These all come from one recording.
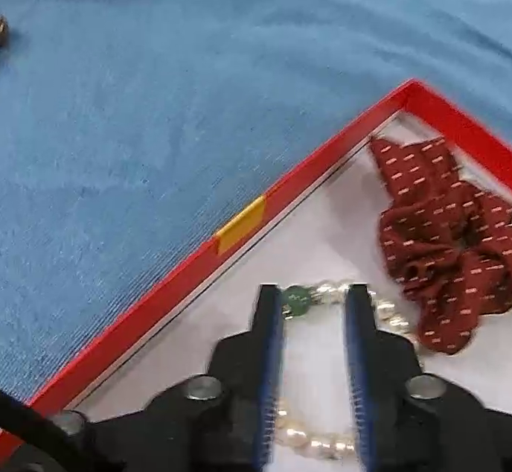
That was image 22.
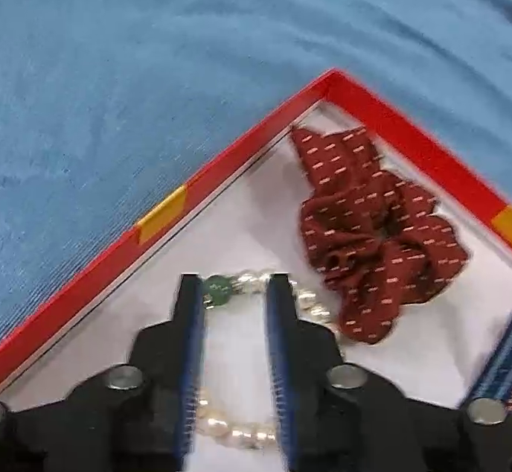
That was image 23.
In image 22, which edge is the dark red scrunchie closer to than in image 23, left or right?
right
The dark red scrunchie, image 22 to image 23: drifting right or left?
left
